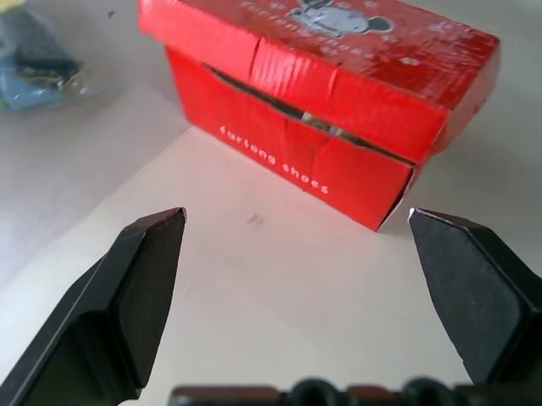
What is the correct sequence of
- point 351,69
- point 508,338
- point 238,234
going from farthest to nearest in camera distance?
point 238,234 → point 351,69 → point 508,338

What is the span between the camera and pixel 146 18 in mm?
192

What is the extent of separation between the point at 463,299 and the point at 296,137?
0.138 meters

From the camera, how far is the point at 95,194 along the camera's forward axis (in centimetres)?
22.7

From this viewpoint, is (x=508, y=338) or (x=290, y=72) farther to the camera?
(x=290, y=72)

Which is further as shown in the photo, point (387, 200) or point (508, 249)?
point (387, 200)

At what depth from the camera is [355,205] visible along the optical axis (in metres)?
0.209

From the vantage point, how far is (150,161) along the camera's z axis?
24.1cm

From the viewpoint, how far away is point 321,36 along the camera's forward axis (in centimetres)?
16.9

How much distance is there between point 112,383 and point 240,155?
19.7cm

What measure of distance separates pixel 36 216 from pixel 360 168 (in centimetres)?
20.9

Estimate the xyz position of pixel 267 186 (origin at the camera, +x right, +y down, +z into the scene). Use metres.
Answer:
(-0.003, -0.012, 0.233)

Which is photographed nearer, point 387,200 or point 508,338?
point 508,338

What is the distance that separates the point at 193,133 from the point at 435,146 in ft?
0.572

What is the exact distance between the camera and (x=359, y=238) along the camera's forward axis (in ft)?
0.697

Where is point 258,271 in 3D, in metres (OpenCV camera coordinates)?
(-0.007, 0.041, 0.198)

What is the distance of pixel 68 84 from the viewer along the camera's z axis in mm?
261

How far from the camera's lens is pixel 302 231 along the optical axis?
0.215 meters

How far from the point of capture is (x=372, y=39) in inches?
6.75

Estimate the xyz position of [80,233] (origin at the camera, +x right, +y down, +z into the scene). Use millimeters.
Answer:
(-122, 19, 211)

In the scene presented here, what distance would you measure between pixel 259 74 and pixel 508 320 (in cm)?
15.2

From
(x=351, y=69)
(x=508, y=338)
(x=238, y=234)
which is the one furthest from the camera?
(x=238, y=234)

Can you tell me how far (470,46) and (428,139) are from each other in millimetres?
73
